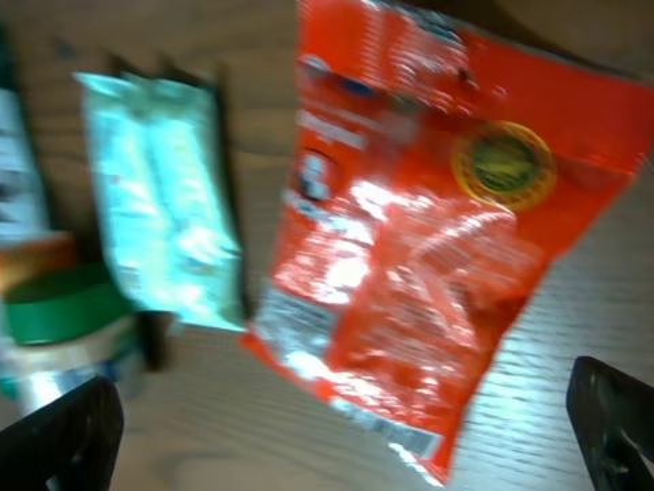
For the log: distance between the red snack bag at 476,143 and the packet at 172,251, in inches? 6.1 inches.
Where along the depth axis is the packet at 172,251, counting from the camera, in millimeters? 220 millimeters.
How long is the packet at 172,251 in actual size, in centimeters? 12.4 centimeters.
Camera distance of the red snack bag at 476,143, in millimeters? 134 millimeters.
